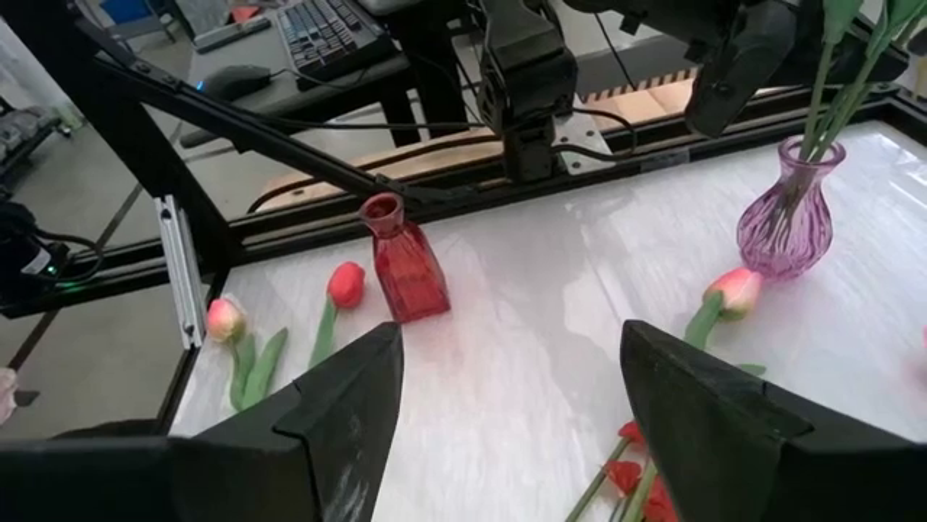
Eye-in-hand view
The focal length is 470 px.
Query: Which direction in the picture, right or left, would the red vase at (410, 274) travel if it were pushed directly toward the gripper?
[1] left
[2] right
Result: 2
Query: To pan the camera from the red vase at (410, 274) toward the purple vase at (784, 226), which way should it not turn, left or right?
[1] right
[2] left
Result: 2
Query: From the wrist camera's view, which side of the purple vase at (784, 226) faces away from the gripper: right or left?
[1] right
[2] left
Result: 1
